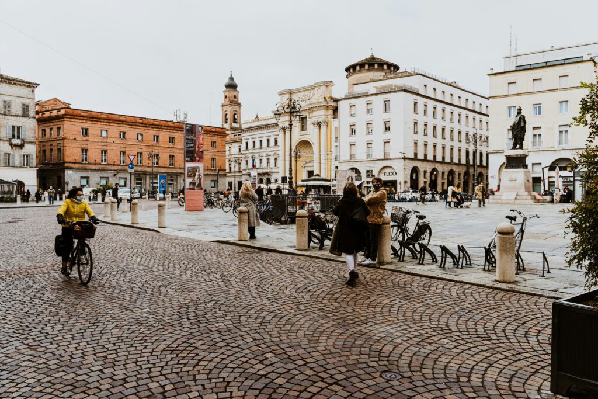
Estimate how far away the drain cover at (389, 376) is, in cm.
377.7
